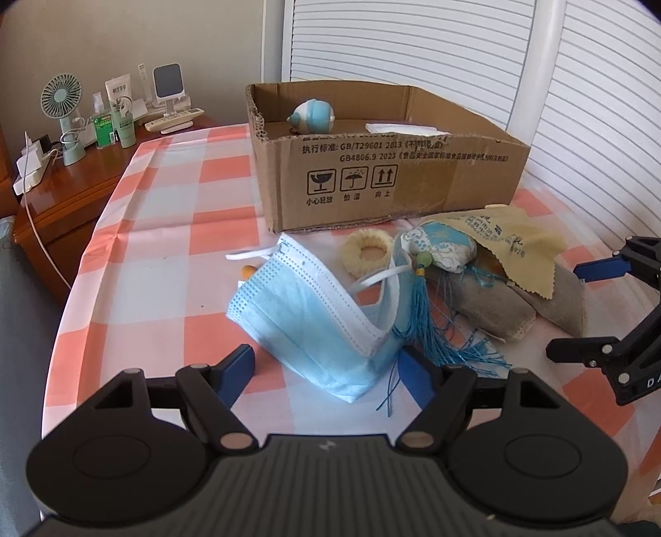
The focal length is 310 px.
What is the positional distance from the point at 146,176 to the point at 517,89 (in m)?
0.55

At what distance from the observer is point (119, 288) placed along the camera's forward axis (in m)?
0.18

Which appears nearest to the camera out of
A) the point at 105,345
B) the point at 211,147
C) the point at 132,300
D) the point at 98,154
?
the point at 105,345

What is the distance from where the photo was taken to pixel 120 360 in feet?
0.48

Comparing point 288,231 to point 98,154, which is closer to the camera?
point 288,231

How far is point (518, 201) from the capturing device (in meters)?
0.30

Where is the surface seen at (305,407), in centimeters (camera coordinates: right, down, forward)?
(-1.1, 6.5, 14.2)

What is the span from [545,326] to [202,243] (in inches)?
10.32

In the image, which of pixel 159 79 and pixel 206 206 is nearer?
pixel 206 206

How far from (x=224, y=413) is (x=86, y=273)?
0.690 feet

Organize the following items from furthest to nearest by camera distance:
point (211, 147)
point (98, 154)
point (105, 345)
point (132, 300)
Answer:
point (98, 154)
point (211, 147)
point (132, 300)
point (105, 345)

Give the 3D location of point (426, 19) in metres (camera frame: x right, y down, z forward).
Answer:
(0.197, -0.512, 0.431)

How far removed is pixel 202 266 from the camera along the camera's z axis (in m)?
0.20

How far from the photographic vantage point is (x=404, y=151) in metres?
0.20

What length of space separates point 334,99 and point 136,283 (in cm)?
35.1

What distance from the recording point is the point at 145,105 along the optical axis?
1.952 feet

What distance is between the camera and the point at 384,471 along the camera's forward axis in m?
0.05

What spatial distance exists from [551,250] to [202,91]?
949 millimetres

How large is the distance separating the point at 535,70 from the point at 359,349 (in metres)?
0.50

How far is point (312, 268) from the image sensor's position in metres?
0.13

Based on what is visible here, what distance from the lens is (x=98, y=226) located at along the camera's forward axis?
0.24 meters

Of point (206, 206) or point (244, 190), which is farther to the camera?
point (244, 190)

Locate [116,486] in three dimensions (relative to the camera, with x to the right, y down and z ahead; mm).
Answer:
(-39, 39, 36)
